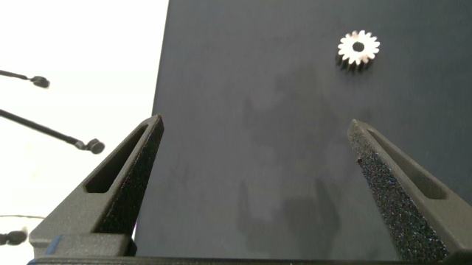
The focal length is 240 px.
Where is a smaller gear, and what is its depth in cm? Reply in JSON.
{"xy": [358, 47], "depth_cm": 32.8}
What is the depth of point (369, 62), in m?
0.337
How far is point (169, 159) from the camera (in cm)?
38.9
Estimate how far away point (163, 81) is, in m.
0.424
